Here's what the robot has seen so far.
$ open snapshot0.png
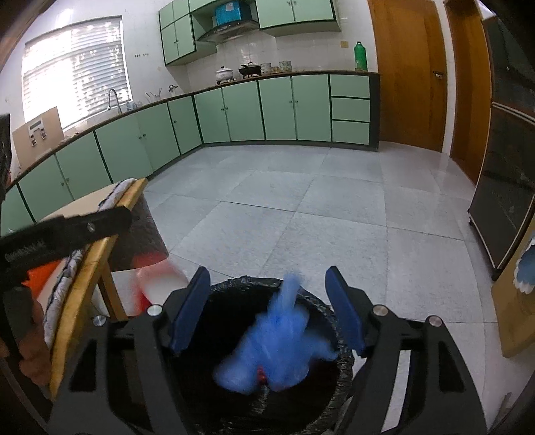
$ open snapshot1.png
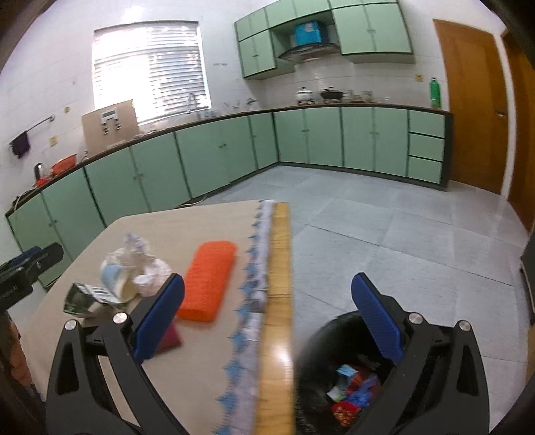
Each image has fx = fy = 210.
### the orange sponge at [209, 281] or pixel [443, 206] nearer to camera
In the depth comparison of the orange sponge at [209, 281] and pixel [443, 206], the closer one is the orange sponge at [209, 281].

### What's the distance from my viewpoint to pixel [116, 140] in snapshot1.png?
The distance from the camera to pixel [116, 140] in snapshot1.png comes out to 133 cm.

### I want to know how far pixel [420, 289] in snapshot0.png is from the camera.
The range from the camera to pixel [420, 289] in snapshot0.png is 58 cm.

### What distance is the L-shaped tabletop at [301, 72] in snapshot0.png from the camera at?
The L-shaped tabletop at [301, 72] in snapshot0.png has a depth from the camera of 153 cm.

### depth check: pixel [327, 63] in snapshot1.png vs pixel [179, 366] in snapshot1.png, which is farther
For pixel [327, 63] in snapshot1.png versus pixel [179, 366] in snapshot1.png, the deeper object is pixel [327, 63] in snapshot1.png.

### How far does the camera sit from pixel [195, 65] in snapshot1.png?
The distance between the lens and pixel [195, 65] in snapshot1.png is 191 cm.

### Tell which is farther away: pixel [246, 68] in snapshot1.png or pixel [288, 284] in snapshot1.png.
Comparing pixel [288, 284] in snapshot1.png and pixel [246, 68] in snapshot1.png, the more distant object is pixel [246, 68] in snapshot1.png.

